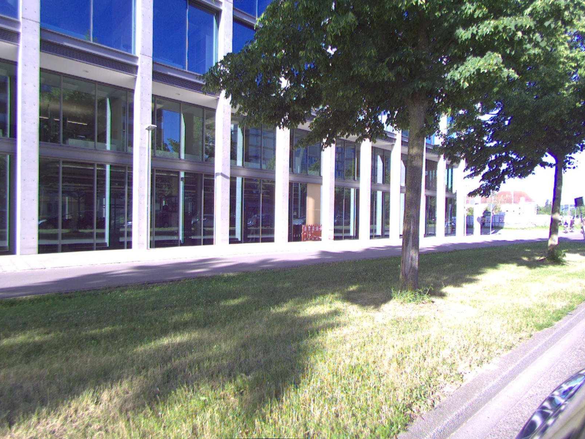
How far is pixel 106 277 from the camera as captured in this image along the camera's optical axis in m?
8.06

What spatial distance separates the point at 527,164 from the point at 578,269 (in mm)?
6574

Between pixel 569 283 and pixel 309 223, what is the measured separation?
50.7 ft

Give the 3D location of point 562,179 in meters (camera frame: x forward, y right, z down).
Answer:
(13.56, 9.59, -1.39)

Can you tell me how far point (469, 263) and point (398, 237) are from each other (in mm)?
13545

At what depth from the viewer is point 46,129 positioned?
23.2m

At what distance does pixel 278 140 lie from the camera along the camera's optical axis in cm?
1896

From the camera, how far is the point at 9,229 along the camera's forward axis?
12.3 metres

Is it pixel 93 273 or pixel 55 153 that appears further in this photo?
pixel 55 153

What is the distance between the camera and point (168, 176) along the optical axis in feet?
98.2

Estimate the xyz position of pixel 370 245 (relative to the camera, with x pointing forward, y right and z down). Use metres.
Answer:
(18.53, 3.90, 1.26)

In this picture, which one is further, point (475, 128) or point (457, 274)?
point (475, 128)

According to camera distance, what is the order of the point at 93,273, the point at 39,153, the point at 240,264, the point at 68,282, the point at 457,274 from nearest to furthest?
the point at 68,282 → the point at 93,273 → the point at 457,274 → the point at 240,264 → the point at 39,153

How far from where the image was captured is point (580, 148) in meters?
14.1

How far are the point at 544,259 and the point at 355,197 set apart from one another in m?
13.9

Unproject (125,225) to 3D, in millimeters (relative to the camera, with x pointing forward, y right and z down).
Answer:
(15098, -7158, 238)

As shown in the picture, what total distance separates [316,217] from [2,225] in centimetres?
1635

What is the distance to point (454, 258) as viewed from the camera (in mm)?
13139

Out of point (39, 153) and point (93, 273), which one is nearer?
point (93, 273)

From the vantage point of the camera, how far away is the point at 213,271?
936 cm

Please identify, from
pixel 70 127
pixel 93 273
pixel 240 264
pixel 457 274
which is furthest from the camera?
pixel 70 127

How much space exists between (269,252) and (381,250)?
18.4 ft

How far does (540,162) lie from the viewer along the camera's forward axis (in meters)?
15.7
